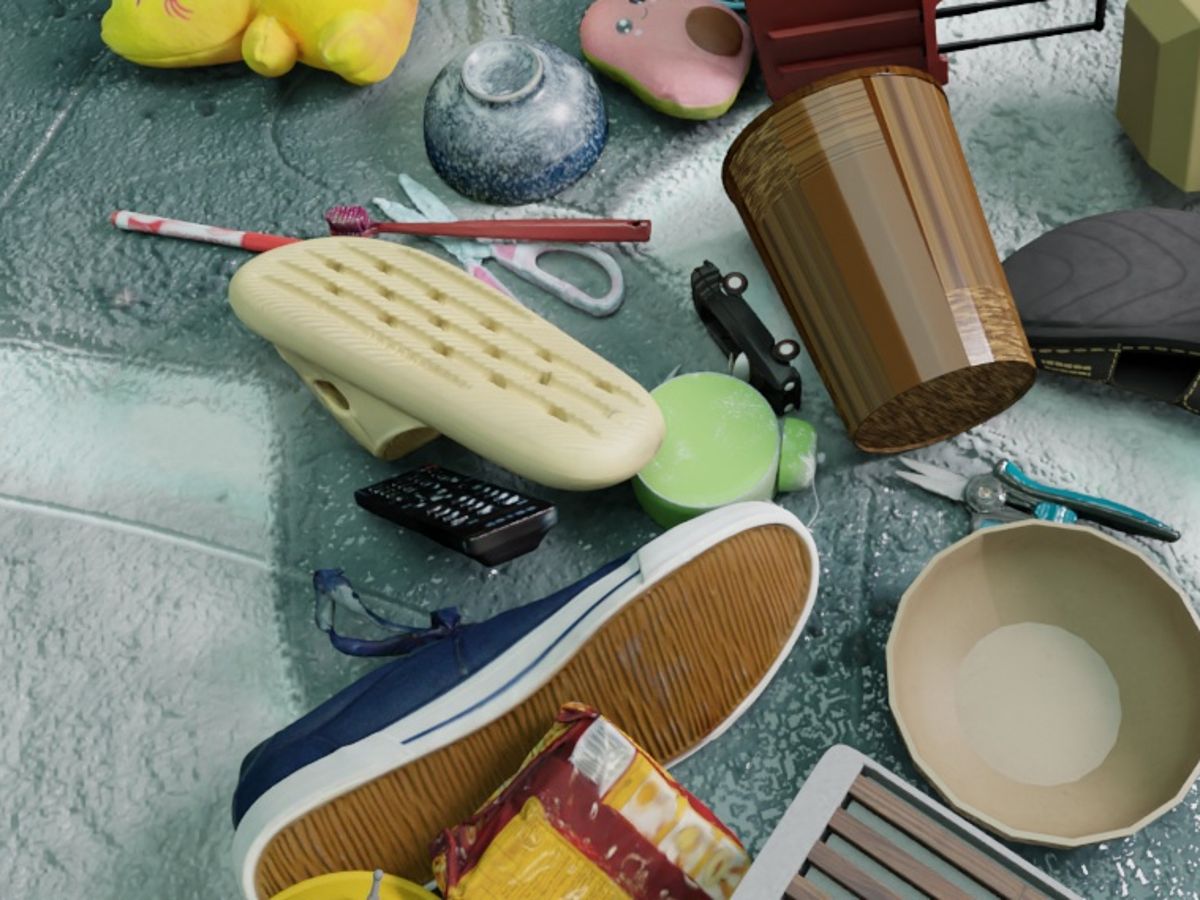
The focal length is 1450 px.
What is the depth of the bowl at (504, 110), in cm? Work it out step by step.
Edges: (423, 120), (608, 120)
Physical size across the view ≈ 11.1 cm
Apparent size = 608 - 423 = 185 px
Depth = focal length * physical size / apparent size = 1450 * 11.1 / 185 = 87.0 cm
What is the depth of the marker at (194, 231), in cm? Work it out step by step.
Edges: (110, 217), (286, 245)
Physical size across the view ≈ 10.5 cm
Apparent size = sqrt((286 - 110)^2 + (245 - 217)^2) = 178 px
Depth = focal length * physical size / apparent size = 1450 * 10.5 / 178 = 85.5 cm
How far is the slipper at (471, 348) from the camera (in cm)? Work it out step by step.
Edges: (249, 260), (630, 480)
Physical size across the view ≈ 23.1 cm
Apparent size = sqrt((630 - 249)^2 + (480 - 260)^2) = 440 px
Depth = focal length * physical size / apparent size = 1450 * 23.1 / 440 = 76.1 cm
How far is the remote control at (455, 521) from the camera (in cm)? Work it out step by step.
Edges: (361, 488), (539, 545)
Physical size across the view ≈ 9.1 cm
Apparent size = sqrt((539 - 361)^2 + (545 - 488)^2) = 187 px
Depth = focal length * physical size / apparent size = 1450 * 9.1 / 187 = 70.6 cm
